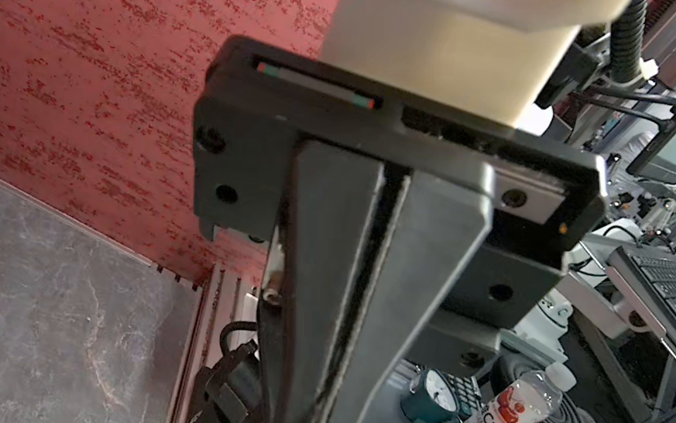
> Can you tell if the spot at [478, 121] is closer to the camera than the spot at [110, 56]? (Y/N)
Y
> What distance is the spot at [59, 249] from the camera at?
25.0 in
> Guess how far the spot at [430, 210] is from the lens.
4.6 in
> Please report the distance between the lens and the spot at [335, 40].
5.2 in
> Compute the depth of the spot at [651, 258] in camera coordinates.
26.3 in
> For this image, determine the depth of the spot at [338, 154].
4.7 in
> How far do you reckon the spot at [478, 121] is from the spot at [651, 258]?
24.7 in
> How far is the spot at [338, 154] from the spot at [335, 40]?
1.1 in
